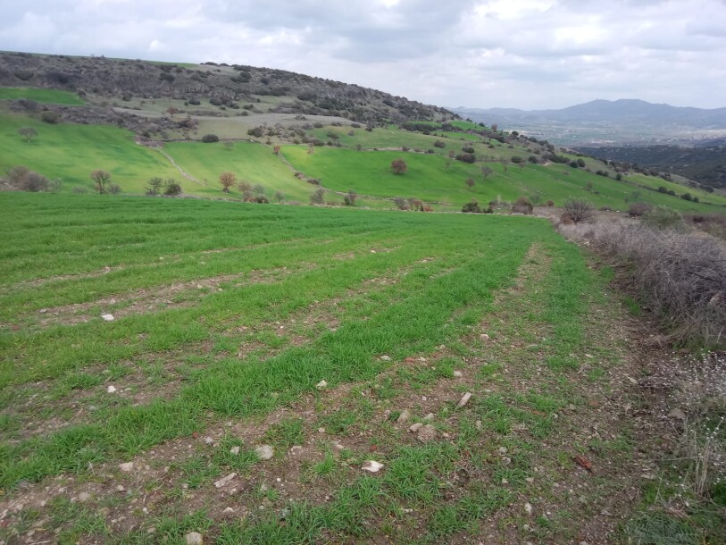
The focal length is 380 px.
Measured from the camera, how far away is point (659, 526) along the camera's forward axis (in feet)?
12.6

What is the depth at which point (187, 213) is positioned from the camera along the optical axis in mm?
18656

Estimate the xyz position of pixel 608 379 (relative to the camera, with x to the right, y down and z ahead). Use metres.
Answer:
(4.36, 1.89, 6.77)

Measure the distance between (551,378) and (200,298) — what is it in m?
7.46

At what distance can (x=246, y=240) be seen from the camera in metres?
14.6

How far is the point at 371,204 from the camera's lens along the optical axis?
60.7m

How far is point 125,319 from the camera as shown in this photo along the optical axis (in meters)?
7.46

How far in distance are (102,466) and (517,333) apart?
7.53 meters

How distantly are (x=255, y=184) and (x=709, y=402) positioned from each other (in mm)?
61789

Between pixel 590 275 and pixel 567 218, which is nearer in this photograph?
pixel 590 275

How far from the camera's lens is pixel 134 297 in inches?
346

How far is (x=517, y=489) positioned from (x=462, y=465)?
0.63 m

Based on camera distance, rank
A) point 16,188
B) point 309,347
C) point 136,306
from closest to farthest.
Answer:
1. point 309,347
2. point 136,306
3. point 16,188

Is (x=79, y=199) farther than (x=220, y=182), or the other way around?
(x=220, y=182)

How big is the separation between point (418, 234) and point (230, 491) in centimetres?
1686

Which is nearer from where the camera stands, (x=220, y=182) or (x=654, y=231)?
(x=654, y=231)

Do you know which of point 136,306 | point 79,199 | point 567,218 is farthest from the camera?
point 567,218

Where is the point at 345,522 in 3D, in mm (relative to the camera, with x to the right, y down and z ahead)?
(-175, 2450, 3744)

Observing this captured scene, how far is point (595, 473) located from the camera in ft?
15.0

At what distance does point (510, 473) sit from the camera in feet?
14.7

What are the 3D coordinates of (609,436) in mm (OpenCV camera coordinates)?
(3420, 2274, 5293)

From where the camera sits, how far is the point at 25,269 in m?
10.1

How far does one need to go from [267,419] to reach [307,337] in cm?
239
